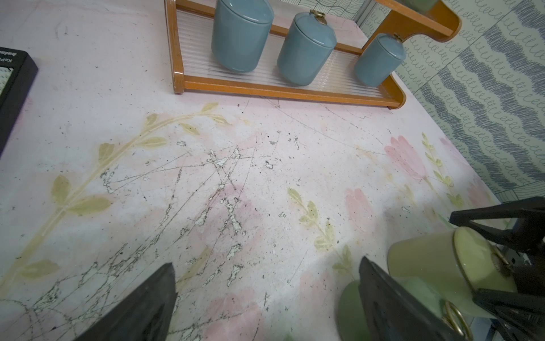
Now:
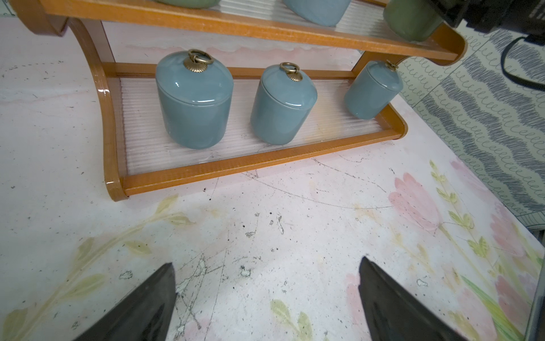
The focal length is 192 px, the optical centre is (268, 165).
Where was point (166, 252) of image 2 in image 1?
[210, 137]
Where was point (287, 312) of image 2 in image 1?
[300, 198]
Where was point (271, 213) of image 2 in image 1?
[289, 134]
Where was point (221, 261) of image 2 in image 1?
[251, 154]
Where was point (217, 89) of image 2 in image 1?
[263, 13]
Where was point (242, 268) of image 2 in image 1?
[266, 162]
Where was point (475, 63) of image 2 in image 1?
[469, 55]
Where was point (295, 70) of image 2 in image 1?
[322, 15]
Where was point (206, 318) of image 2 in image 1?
[240, 185]
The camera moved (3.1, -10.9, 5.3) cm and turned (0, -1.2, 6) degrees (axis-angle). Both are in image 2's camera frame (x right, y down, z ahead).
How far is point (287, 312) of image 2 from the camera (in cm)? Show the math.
In image 1: (300, 198)
Lens distortion: small, but non-square pixels can throw off triangulation
Depth by eye ≈ 20.2 cm
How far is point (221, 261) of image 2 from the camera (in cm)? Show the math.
In image 1: (251, 154)
Lens distortion: small, but non-square pixels can throw off triangulation
Depth by eye ≈ 20.6 cm
